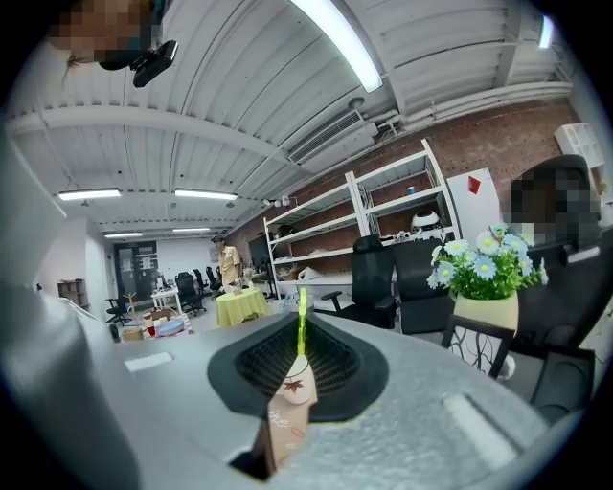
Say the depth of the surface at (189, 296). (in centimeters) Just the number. 322.3
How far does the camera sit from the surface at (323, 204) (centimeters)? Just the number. 239.4
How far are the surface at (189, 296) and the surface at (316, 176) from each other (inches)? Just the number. 174.2
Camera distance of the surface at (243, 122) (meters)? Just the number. 1.490
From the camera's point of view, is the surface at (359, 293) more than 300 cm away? nope
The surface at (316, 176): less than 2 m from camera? nope
